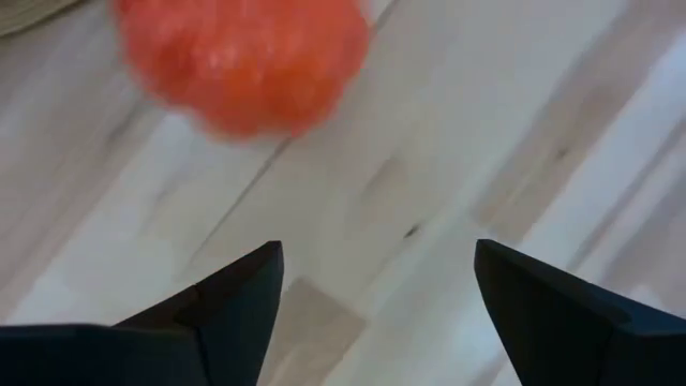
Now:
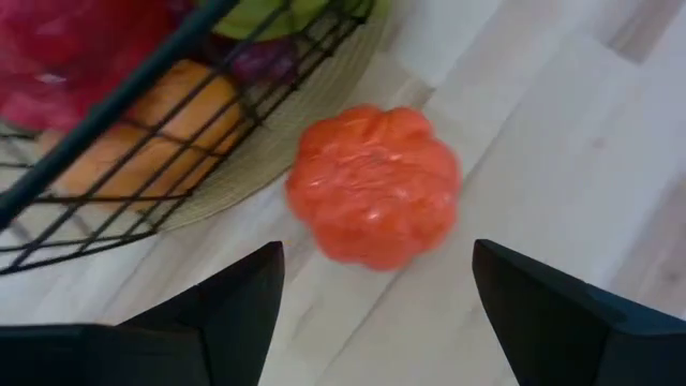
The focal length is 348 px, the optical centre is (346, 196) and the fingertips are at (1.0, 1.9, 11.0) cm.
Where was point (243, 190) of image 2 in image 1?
[33, 9]
